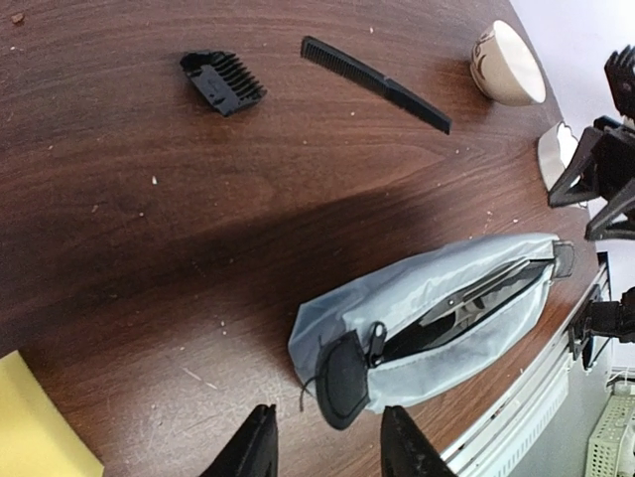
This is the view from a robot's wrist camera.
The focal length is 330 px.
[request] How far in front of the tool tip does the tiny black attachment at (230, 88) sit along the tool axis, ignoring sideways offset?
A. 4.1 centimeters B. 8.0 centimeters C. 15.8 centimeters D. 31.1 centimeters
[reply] C. 15.8 centimeters
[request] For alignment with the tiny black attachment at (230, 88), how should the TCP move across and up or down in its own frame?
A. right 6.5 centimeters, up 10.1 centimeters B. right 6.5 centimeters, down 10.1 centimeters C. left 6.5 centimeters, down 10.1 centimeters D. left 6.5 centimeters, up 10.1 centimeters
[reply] D. left 6.5 centimeters, up 10.1 centimeters
